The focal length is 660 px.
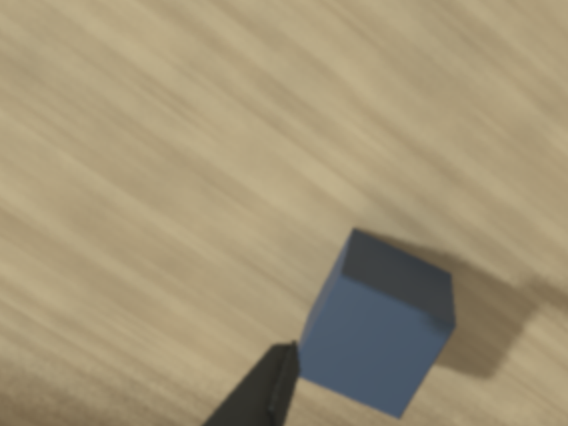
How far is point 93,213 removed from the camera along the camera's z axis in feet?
0.838

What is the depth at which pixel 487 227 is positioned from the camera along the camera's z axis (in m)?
0.228

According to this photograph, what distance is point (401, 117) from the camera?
0.724 feet

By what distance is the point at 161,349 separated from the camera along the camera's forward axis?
0.271 meters

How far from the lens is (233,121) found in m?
0.233

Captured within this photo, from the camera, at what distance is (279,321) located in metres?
0.257

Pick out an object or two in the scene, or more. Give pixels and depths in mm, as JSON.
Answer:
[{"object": "cube", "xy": [377, 325], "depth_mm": 204}]

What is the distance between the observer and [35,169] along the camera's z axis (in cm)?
25.4
